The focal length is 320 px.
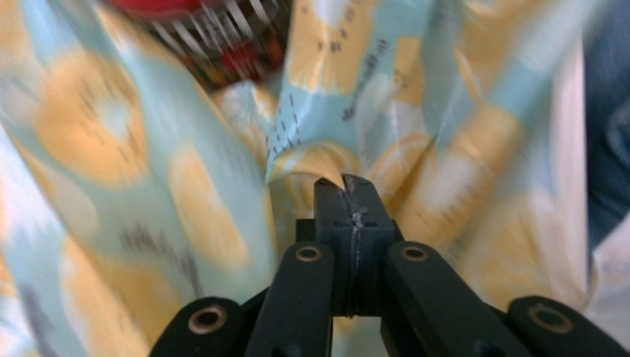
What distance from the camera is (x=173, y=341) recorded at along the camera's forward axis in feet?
0.175

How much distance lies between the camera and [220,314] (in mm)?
59

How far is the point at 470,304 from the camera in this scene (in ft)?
0.186

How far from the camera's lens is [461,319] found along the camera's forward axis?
0.053m

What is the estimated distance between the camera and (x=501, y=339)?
0.049 metres

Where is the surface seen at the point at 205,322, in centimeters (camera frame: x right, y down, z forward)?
(-2.0, 2.6, 5.9)

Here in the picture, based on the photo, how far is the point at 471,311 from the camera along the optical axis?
0.055 m

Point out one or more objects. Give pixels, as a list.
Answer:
- cloth (184, 201)
- jar (201, 29)

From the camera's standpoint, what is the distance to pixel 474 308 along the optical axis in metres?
0.056

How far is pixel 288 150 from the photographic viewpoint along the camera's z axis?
11.2 centimetres
